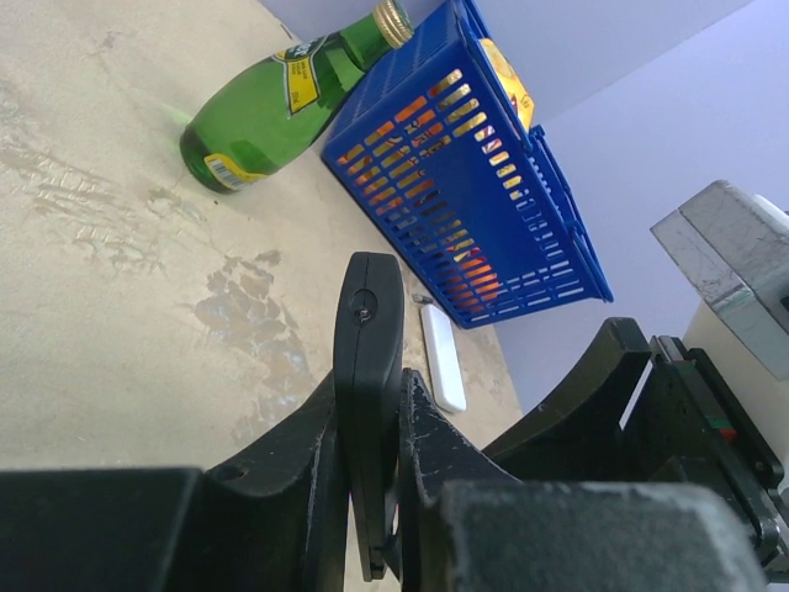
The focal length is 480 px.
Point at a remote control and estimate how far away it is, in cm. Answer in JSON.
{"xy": [370, 333], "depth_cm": 9.6}
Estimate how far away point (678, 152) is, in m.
0.788
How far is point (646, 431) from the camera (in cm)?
17.0
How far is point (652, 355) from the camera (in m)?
0.174
